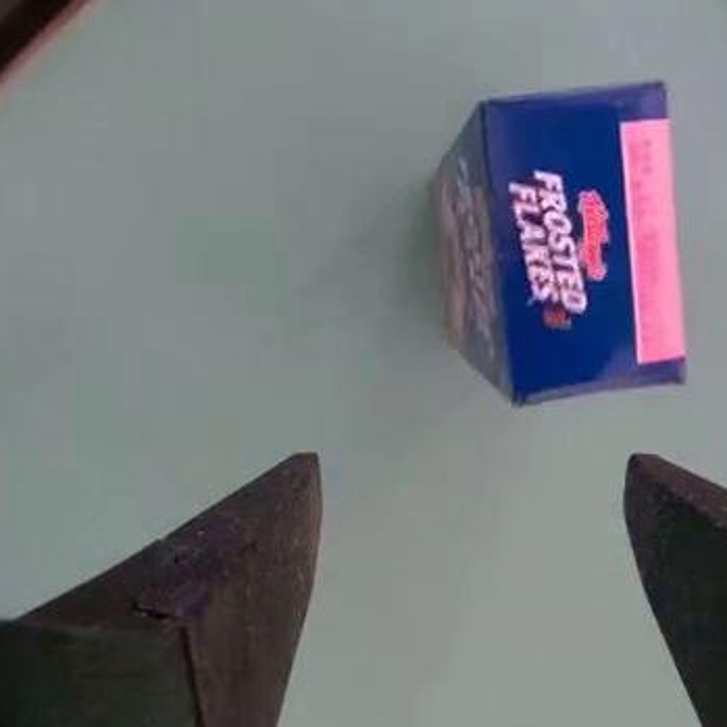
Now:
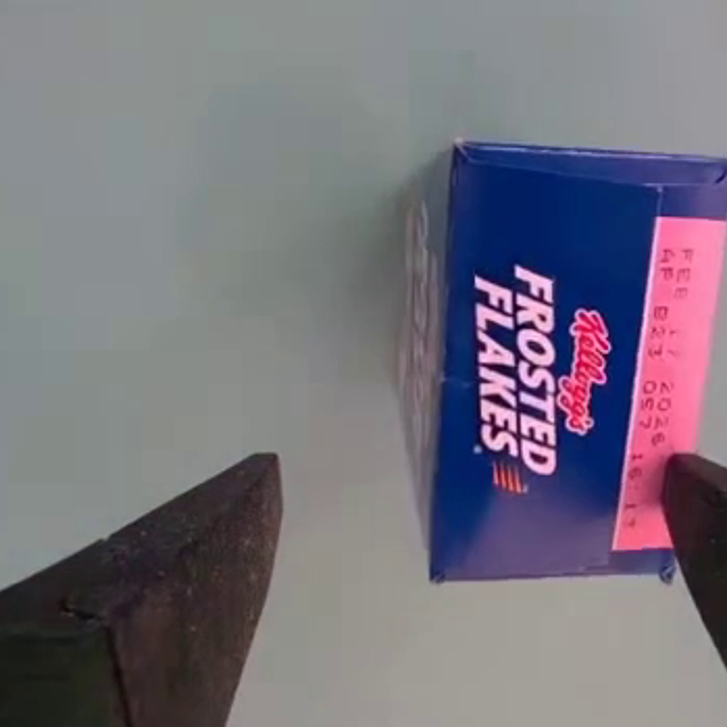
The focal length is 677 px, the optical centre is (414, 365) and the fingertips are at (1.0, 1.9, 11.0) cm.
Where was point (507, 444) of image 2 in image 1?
[551, 293]
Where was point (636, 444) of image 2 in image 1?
[639, 281]
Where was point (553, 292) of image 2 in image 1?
[562, 183]
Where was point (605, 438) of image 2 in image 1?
[616, 280]
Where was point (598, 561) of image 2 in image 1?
[629, 371]
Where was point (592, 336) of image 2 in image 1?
[594, 208]
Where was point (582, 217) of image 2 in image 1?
[570, 130]
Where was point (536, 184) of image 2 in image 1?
[537, 113]
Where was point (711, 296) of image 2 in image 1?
[668, 170]
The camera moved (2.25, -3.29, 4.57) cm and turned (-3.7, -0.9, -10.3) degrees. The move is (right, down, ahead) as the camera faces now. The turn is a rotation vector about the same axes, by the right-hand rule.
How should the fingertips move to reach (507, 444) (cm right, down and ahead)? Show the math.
In image 1: (551, 293)
Lens distortion: small
With the camera's turn undone = (551, 293) rotated by (3.7, 0.9, 10.3) degrees = (578, 275)
Disparity in y = 275 − 444 = -169 px
Pixels from centre = 275 − 365 = -90 px
Depth = (focal length × move down − pixels from centre × move ahead) ÷ disparity = (677 × (-3.29) − (-90) × 4.57) ÷ (-169) = (-2227.33 − (-411.3)) ÷ (-169) = -1816.03 ÷ (-169) = 10.7 cm
Right of the camera = (x − centre x) × depth ÷ focal length = (507 − 414) × 10.7 ÷ 677 = 1.5 cm
Down from the camera = (y − centre y) × depth ÷ focal length = (444 − 365) × 10.7 ÷ 677 = 1.2 cm
Offset = (right, down, depth) − fingertips = (1.5, 1.2, 10.7) − (1.0, 1.9, 11.0) = (0.5, -0.7, -0.3) cm
If I closed now, would that point be between the fingertips? yes
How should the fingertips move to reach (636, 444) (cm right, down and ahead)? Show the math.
In image 1: (639, 281)
Lens distortion: small
With the camera's turn undone = (639, 281) rotated by (3.7, 0.9, 10.3) degrees = (668, 279)
Disparity in y = 279 − 444 = -165 px
Pixels from centre = 279 − 365 = -86 px
Depth = (focal length × move down − pixels from centre × move ahead) ÷ disparity = (677 × (-3.29) − (-86) × 4.57) ÷ (-165) = (-2227.33 − (-393.02)) ÷ (-165) = -1834.31 ÷ (-165) = 11.1 cm
Right of the camera = (x − centre x) × depth ÷ focal length = (636 − 414) × 11.1 ÷ 677 = 3.6 cm
Down from the camera = (y − centre y) × depth ÷ focal length = (444 − 365) × 11.1 ÷ 677 = 1.3 cm
Offset = (right, down, depth) − fingertips = (3.6, 1.3, 11.1) − (1.0, 1.9, 11.0) = (2.6, -0.6, 0.1) cm
If I closed now, would that point be between the fingertips? maybe
